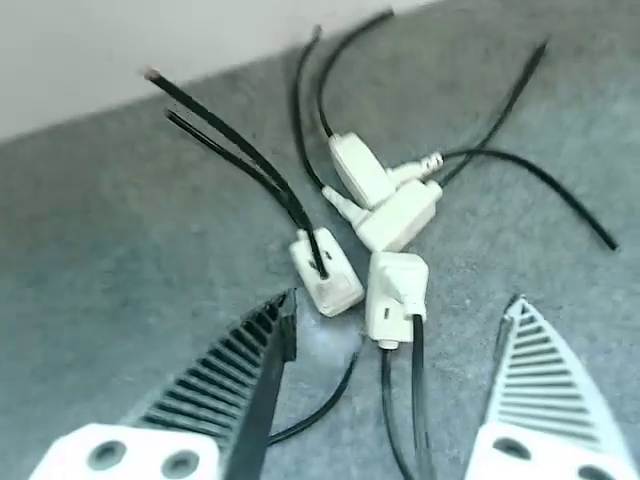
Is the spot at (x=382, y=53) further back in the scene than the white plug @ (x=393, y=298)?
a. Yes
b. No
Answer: a. Yes
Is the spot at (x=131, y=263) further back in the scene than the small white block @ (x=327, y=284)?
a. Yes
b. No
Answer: a. Yes
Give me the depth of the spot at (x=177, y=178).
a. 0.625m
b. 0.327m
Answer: b. 0.327m
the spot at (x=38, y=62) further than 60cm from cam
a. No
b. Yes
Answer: a. No
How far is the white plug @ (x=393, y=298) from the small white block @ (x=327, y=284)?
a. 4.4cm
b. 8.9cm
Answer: a. 4.4cm
